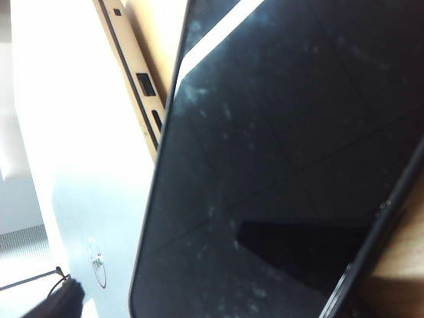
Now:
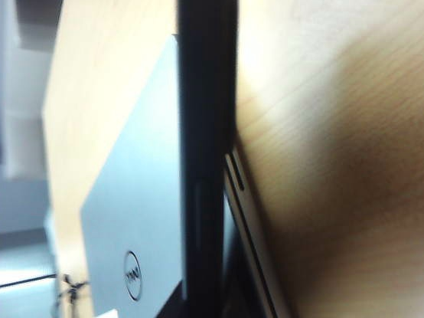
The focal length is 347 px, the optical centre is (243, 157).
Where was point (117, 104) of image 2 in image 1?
[64, 85]
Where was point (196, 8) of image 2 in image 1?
moved
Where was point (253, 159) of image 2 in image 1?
hidden
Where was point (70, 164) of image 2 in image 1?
[41, 156]
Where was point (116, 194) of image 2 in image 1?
[71, 181]
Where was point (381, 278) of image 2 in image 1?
hidden
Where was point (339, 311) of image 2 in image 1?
hidden
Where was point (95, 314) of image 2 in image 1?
hidden
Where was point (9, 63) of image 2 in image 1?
out of view
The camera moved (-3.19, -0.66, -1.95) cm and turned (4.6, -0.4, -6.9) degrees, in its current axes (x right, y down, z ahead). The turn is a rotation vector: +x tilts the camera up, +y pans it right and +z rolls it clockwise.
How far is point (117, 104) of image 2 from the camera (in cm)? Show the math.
Match in image 1: (64, 85)
Lens distortion: small
With the camera's turn undone = (64, 85) rotated by (-4.6, 0.4, 6.9) degrees = (78, 93)
Parallax in x = 78 - 117 = -39 px
Pixels from centre = 78 - 243 = -165 px
Depth = (focal length * move right - pixels from centre * move ahead) / parallax = (347 * (-3.19) - (-165) * (-1.95)) / (-39) = (-1106.93 - 321.75) / (-39) = -1428.68 / (-39) = 36.6 cm
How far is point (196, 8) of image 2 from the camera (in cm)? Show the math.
Match in image 1: it moved, so can't triangulate
Depth ~ 5.5 cm
